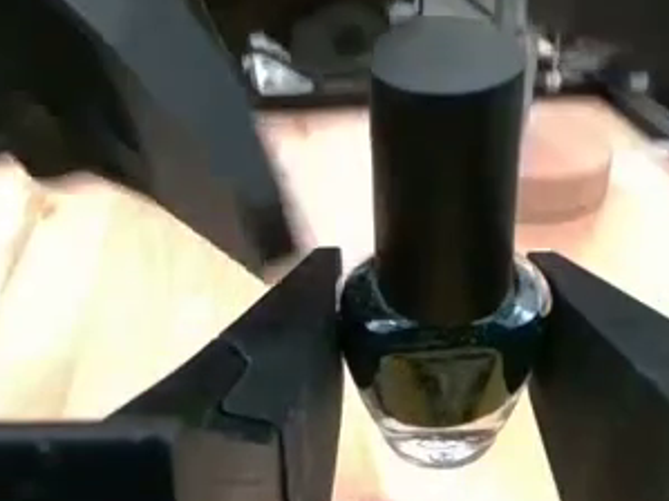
When adding a border on one side to centre the dark-capped nail polish bottle at [446, 303], which side gets the border, right or left?
Right.
Pulling the dark-capped nail polish bottle at [446, 303] toward the side edge of the photo it's farthest from: left or right?
Left.
